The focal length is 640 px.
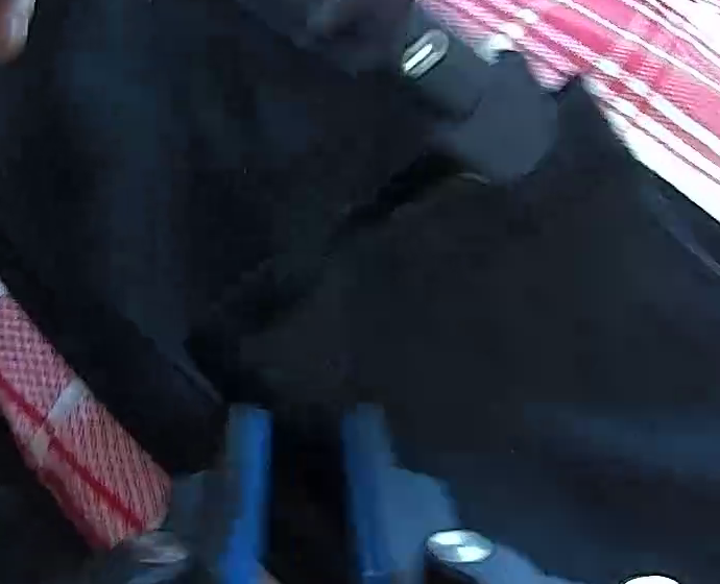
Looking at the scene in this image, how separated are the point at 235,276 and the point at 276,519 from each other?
57 mm

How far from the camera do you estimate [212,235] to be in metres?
0.151

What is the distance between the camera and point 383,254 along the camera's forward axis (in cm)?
15.0

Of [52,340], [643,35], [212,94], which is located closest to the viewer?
[52,340]

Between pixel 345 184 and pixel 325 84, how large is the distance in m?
0.029

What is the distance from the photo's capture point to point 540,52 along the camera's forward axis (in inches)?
9.19

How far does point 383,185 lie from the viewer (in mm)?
154

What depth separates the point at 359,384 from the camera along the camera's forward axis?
138mm

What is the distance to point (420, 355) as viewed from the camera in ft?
0.473

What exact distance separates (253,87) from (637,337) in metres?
0.119

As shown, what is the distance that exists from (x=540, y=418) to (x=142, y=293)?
9.6 centimetres

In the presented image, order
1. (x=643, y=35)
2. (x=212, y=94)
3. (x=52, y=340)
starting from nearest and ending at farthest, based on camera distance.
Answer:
(x=52, y=340) < (x=212, y=94) < (x=643, y=35)

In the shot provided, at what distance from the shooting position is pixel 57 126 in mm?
157

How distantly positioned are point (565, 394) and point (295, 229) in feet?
0.247

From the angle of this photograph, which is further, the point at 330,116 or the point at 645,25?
the point at 645,25

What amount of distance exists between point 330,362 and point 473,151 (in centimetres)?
5.8

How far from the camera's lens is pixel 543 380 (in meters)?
0.146

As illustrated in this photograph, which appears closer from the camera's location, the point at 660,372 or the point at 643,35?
the point at 660,372

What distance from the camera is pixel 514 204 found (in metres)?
0.152

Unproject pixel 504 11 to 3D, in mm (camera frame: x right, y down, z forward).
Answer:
(63, -117, 248)

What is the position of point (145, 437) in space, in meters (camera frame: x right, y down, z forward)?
(-0.048, 0.034, 0.137)

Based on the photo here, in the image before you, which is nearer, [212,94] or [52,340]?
[52,340]

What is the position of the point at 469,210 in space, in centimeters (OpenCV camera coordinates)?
(2.6, -1.9, 15.2)
